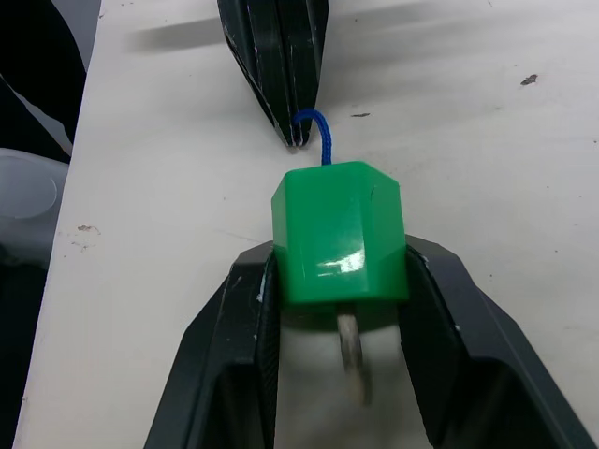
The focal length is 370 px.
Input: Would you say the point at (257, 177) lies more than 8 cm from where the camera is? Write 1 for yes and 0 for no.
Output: 1
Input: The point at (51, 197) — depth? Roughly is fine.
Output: 29 cm
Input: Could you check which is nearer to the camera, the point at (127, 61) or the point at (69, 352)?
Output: the point at (69, 352)
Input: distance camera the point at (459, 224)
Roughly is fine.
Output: 10 cm
